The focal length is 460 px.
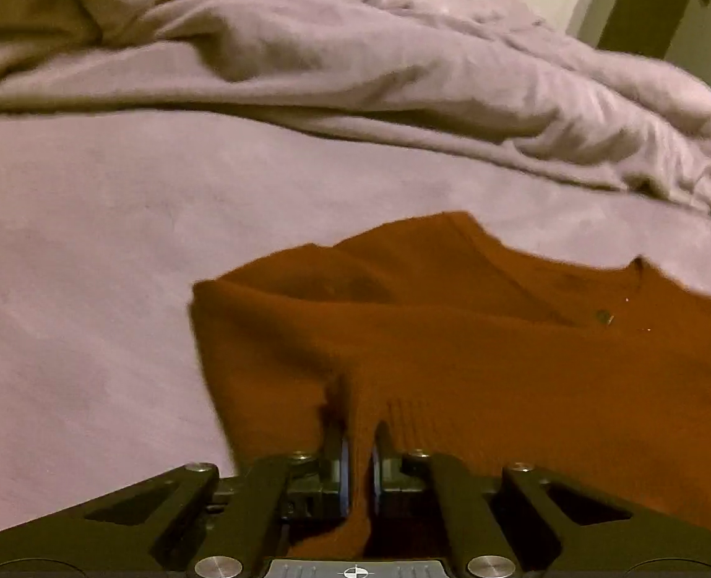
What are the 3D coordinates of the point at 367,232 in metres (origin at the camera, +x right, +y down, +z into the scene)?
(0.007, -0.034, 0.278)

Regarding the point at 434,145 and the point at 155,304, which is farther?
the point at 434,145

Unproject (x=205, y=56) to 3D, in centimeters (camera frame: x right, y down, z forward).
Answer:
(-14.4, -22.8, 39.1)

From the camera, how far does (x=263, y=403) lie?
0.18 meters

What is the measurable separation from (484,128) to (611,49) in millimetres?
3479

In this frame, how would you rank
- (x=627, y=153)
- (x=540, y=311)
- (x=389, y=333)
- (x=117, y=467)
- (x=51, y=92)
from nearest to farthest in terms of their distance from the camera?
(x=117, y=467) < (x=389, y=333) < (x=540, y=311) < (x=51, y=92) < (x=627, y=153)

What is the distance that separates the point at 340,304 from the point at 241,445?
0.09 m

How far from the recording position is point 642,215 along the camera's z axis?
1.532 ft

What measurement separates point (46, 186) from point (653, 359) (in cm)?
41.4

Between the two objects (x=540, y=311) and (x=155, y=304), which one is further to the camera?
(x=540, y=311)

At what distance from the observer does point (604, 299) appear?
29.2cm

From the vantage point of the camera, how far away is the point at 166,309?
0.22m

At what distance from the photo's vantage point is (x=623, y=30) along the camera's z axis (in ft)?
8.81

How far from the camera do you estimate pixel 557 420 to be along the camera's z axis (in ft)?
0.61

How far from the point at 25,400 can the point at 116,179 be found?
18.2 cm

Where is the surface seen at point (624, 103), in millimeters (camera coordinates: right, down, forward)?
(348, -248, 491)

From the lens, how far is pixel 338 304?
22.3cm

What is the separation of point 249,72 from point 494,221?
26.0 cm

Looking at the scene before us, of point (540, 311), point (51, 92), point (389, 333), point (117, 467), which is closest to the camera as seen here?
point (117, 467)

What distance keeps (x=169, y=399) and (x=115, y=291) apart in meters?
0.07

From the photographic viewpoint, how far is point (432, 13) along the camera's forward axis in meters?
0.56

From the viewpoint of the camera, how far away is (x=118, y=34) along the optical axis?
380 millimetres

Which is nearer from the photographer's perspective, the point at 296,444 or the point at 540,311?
the point at 296,444
